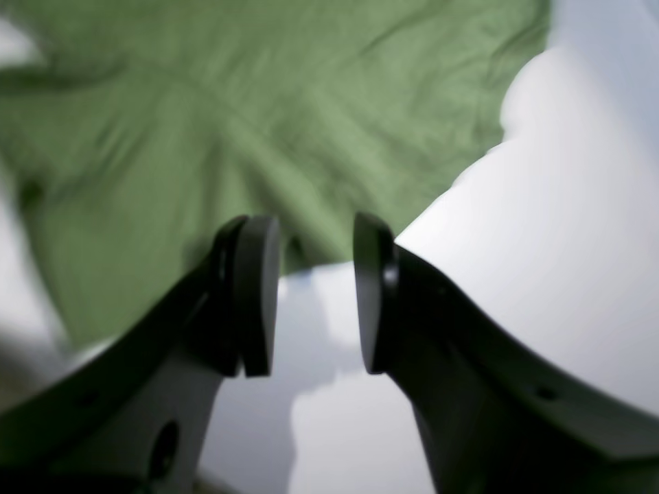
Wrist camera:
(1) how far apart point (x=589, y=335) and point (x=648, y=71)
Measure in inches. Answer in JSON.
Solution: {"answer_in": 13.9}
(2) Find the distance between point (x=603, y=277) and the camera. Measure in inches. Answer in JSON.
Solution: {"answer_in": 15.6}
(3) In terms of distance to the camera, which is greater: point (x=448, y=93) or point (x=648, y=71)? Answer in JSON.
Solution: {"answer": "point (x=648, y=71)"}
